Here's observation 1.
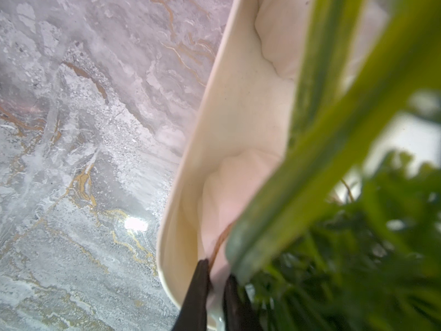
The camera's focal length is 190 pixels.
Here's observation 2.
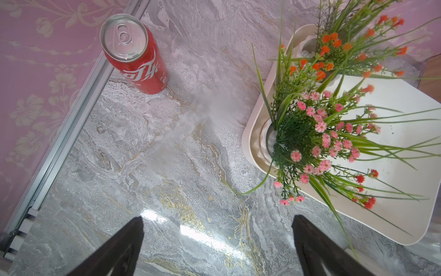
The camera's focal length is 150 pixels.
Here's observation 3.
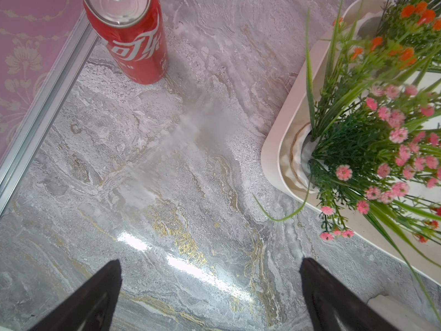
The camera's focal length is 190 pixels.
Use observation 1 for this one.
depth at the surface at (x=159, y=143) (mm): 155
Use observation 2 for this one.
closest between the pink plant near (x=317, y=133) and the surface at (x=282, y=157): pink plant near (x=317, y=133)
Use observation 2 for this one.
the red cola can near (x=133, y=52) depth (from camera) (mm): 185
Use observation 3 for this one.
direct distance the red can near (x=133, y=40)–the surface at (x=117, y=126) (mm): 127
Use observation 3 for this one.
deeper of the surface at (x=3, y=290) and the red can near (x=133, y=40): surface at (x=3, y=290)
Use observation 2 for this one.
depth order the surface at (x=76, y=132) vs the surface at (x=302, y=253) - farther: surface at (x=76, y=132)
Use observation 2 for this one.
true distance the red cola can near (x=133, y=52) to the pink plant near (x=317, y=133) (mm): 229
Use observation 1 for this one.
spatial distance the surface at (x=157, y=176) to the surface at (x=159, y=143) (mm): 27
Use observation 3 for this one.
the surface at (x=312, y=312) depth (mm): 89
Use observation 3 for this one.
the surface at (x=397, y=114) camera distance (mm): 141
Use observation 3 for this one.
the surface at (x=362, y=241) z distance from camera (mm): 333
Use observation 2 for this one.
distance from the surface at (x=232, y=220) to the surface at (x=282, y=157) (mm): 176
